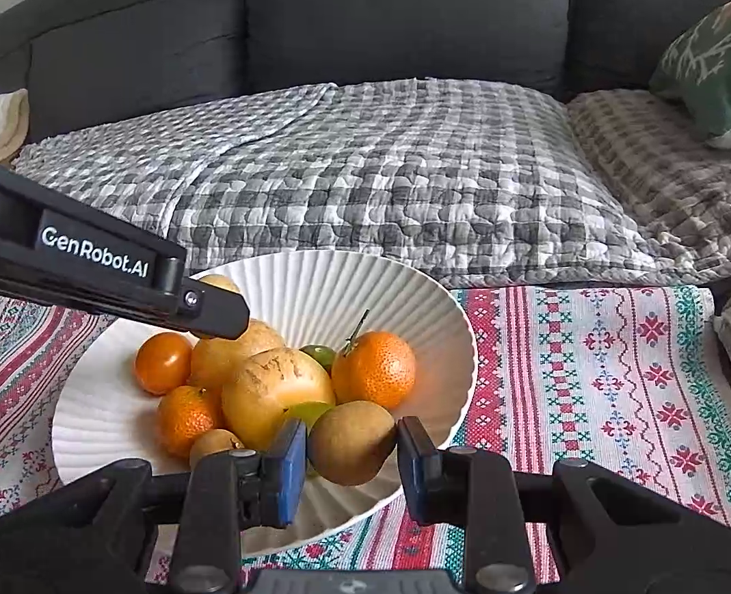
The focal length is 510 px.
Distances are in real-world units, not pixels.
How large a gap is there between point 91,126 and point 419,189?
2.883ft

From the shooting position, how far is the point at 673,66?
0.44 meters

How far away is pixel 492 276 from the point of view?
1.029 feet

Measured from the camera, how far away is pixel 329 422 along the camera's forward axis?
140mm

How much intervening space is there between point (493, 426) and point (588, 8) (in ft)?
2.38

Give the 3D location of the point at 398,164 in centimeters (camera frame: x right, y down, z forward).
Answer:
(2.6, -10.5, 39.7)

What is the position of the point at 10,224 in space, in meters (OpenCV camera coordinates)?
(-0.071, -0.015, 0.083)

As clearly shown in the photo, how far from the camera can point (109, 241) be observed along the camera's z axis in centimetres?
10.8

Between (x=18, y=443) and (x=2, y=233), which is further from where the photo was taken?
(x=18, y=443)

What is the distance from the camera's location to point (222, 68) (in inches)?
33.92

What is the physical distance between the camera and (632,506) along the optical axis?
0.239ft

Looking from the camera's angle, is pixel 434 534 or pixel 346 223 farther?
pixel 346 223

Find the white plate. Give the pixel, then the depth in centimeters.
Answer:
(450, 326), 24.7 centimeters

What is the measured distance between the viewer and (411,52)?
29.02 inches

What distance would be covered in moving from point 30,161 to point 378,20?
0.69 m

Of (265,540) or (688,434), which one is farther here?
(688,434)

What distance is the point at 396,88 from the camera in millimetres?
707

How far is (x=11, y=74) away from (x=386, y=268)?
48.73 inches
